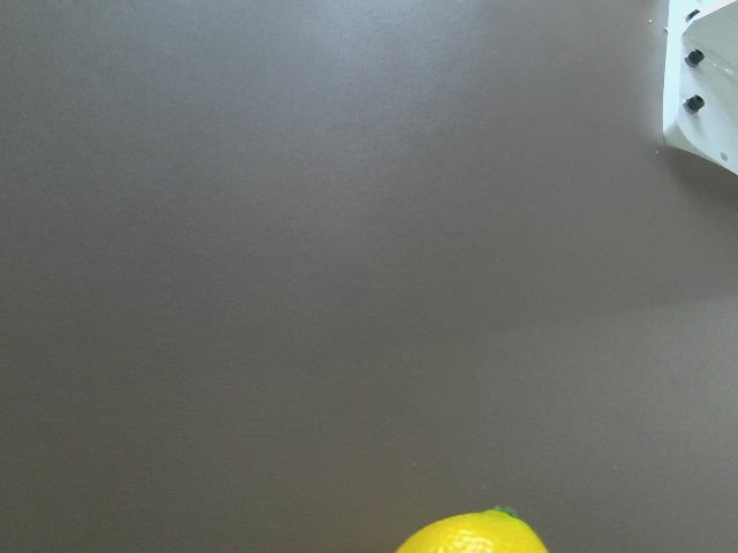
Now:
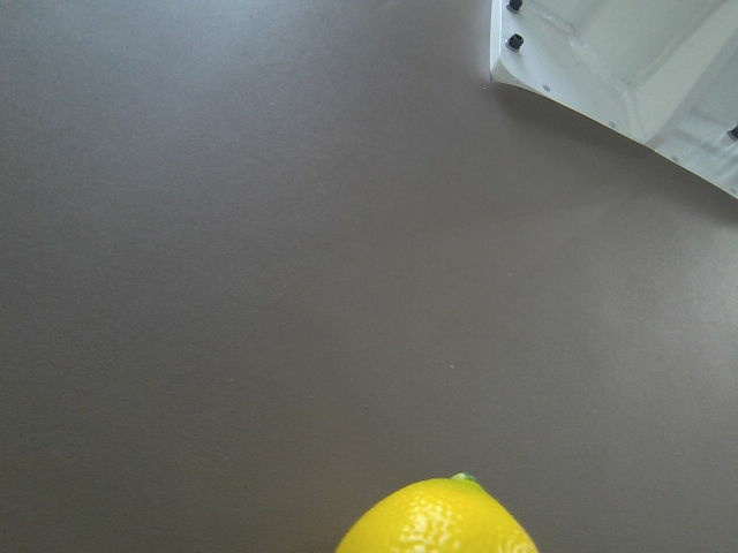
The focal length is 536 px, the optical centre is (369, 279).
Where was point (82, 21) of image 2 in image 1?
[286, 81]
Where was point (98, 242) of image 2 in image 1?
[300, 316]
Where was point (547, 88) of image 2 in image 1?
[724, 156]
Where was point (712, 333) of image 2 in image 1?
out of view
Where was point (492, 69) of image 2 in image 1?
[666, 131]
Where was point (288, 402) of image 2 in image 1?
[462, 496]
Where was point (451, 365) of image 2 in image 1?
[615, 469]
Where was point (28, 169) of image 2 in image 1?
[242, 239]
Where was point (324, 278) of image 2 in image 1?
[496, 364]
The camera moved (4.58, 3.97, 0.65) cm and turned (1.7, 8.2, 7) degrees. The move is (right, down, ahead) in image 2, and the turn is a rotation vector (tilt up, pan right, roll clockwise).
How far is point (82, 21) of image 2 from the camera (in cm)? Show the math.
Same point in image 1: (286, 81)
Lens distortion: small
Corrected for the turn = (286, 81) rotated by (-1.7, -8.2, -7) degrees = (183, 109)
Shift in x = 183 - 82 = 101 px
Pixels from centre = 183 - 369 = -186 px
Depth = (focal length * move right - pixels from centre * move ahead) / shift = (536 * 4.58 - (-186) * 0.65) / 101 = (2454.88 - (-120.9)) / 101 = 2575.78 / 101 = 25.5 cm
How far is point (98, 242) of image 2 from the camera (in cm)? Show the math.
Same point in image 1: (300, 316)
Lens distortion: small
Corrected for the turn = (300, 316) rotated by (-1.7, -8.2, -7) degrees = (226, 346)
Shift in x = 226 - 98 = 128 px
Pixels from centre = 226 - 369 = -143 px
Depth = (focal length * move right - pixels from centre * move ahead) / shift = (536 * 4.58 - (-143) * 0.65) / 128 = (2454.88 - (-92.95)) / 128 = 2547.83 / 128 = 19.9 cm
